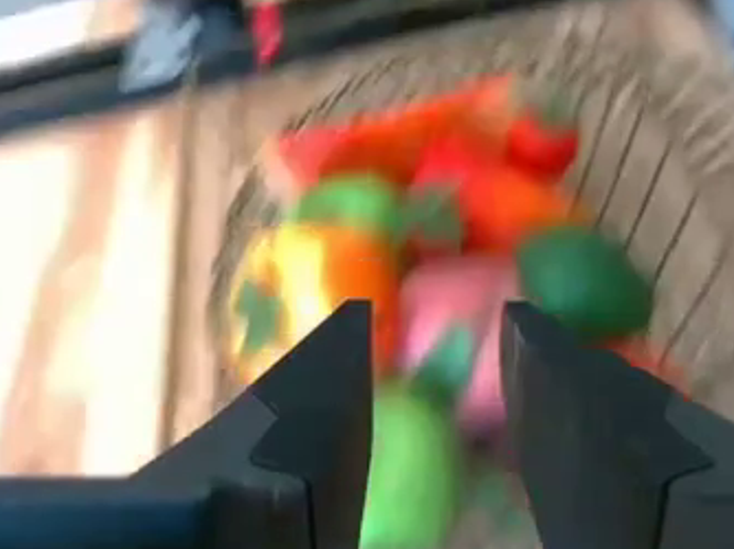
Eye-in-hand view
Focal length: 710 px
Q1. Estimate the distance from the camera to the produce seen at x=434, y=222. Answer in a sentence.
A1. Measured from the camera, the produce seen at x=434, y=222 is 346 mm away.

